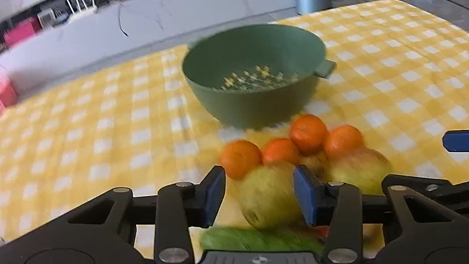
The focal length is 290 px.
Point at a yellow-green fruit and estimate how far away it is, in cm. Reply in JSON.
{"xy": [267, 200], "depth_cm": 22.8}
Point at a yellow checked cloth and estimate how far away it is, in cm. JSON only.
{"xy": [411, 76], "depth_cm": 43.6}
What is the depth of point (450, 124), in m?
0.34
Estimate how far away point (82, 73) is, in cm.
151.8
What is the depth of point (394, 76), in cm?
44.1
